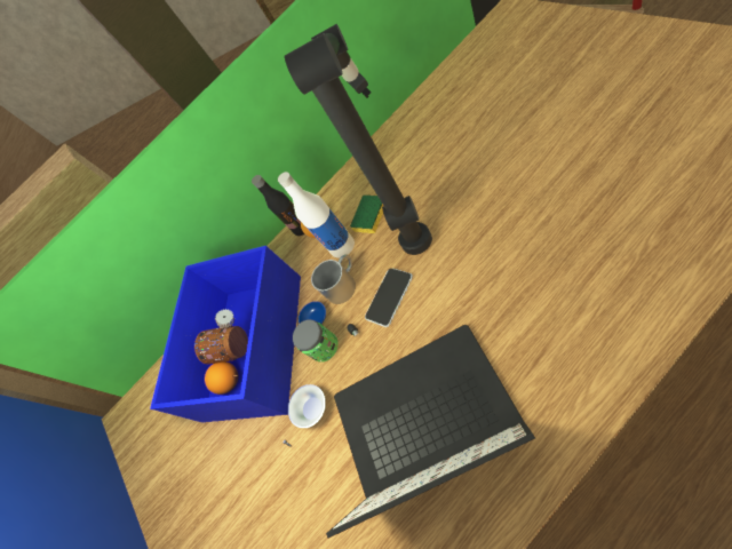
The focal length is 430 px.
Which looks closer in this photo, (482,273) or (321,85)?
(321,85)

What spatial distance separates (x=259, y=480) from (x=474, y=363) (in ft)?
1.815

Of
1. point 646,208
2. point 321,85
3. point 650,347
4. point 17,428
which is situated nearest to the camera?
point 321,85

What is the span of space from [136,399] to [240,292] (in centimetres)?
42.8

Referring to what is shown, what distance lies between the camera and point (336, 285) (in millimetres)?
1041

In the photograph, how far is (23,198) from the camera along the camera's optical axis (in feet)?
6.155

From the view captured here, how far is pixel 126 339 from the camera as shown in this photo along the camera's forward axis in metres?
1.371

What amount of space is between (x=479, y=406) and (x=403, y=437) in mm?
168

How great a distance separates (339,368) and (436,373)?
0.794 feet

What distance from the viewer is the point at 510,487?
768mm

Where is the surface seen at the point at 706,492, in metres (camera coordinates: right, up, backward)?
(0.941, -0.602, -1.179)

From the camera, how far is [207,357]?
1.047 meters

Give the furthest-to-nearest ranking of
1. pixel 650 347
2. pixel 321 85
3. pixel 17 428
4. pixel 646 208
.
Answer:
pixel 17 428 > pixel 646 208 > pixel 650 347 > pixel 321 85

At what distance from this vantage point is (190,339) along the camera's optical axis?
43.75 inches

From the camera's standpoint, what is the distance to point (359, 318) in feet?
3.487

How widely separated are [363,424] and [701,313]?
2.237ft

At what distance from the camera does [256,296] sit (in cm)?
100.2

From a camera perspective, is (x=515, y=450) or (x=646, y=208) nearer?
(x=515, y=450)

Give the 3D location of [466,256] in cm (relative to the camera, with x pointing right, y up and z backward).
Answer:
(24.1, 4.3, -102.5)

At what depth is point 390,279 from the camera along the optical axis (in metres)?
1.070

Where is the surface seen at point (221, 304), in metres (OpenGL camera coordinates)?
(-0.423, -0.089, -1.247)

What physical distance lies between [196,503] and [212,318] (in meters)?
0.461
